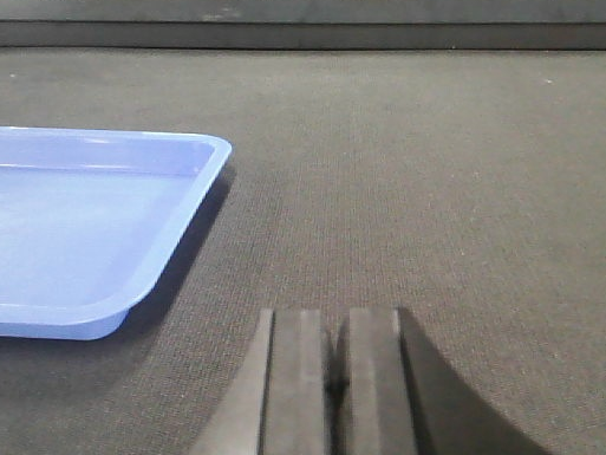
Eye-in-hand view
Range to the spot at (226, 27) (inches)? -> 37.0 in.
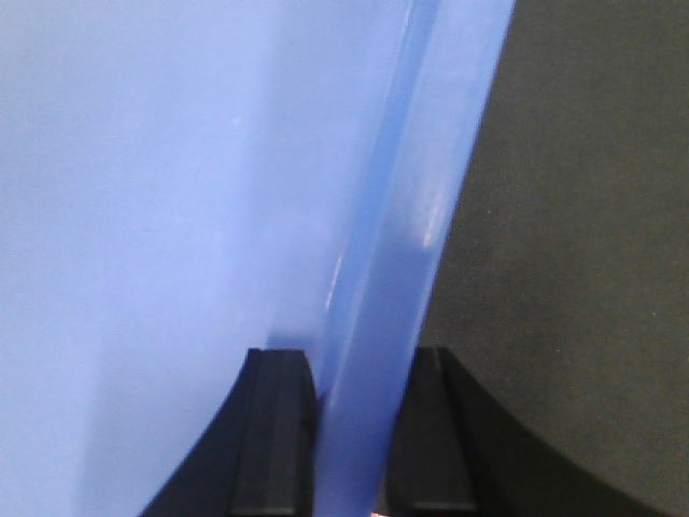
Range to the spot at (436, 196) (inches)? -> 4.1 in.
